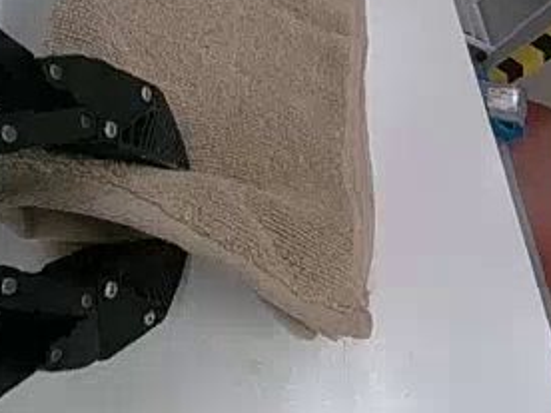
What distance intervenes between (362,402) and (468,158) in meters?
0.216

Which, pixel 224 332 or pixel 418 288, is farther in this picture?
pixel 418 288

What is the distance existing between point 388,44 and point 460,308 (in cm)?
20.9

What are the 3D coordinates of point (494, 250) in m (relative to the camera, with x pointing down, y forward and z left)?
(0.034, 0.318, -0.170)

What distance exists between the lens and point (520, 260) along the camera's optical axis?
331 millimetres

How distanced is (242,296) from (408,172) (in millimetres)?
154

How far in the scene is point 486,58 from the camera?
2060 mm

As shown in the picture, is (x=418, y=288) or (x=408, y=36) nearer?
(x=418, y=288)

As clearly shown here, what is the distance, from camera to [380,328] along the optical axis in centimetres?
24.4

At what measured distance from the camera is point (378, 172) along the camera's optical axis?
28.4cm

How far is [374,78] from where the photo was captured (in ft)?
1.025

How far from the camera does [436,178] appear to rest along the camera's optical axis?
312 mm

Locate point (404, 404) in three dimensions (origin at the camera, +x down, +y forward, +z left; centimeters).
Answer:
(11.1, 23.5, -7.2)

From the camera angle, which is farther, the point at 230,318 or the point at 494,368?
the point at 494,368

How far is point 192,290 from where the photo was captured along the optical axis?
20.3 centimetres

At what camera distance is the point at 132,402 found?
0.178 metres

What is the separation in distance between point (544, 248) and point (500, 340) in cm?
183.6

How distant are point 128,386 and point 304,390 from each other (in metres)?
0.080

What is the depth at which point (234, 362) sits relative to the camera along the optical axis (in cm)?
20.1

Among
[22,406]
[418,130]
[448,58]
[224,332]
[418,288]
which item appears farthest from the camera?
[448,58]

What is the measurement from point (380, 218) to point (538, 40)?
2.060m

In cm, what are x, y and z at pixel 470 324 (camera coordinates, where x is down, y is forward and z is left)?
(8.1, 28.0, -13.2)

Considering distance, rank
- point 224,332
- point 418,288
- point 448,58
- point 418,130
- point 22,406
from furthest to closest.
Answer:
point 448,58 > point 418,130 > point 418,288 > point 224,332 > point 22,406
